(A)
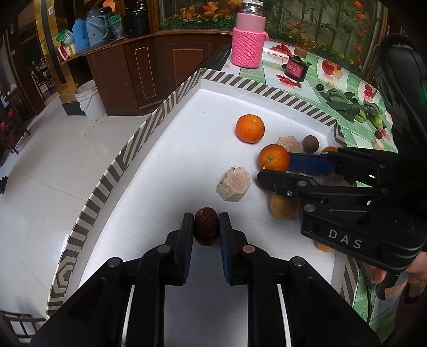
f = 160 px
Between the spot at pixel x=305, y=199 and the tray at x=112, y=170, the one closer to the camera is the spot at pixel x=305, y=199.
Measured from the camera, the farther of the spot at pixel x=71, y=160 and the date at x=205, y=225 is the spot at pixel x=71, y=160.
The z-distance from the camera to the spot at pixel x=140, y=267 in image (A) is 6.2 centimeters.
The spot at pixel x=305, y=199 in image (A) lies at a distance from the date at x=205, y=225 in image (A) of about 6.8 centimeters.
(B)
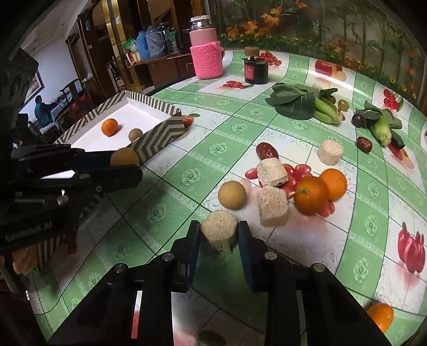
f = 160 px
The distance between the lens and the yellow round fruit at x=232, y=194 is 12.5 centimeters.
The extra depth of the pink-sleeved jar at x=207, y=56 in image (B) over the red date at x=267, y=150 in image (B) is 15.5 centimeters.
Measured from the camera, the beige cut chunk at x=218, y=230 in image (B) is 11.0 centimeters away.
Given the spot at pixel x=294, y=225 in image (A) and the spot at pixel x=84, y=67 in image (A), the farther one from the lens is the spot at pixel x=84, y=67 in image (A).
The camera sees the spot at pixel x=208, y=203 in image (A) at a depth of 13.7 centimeters.
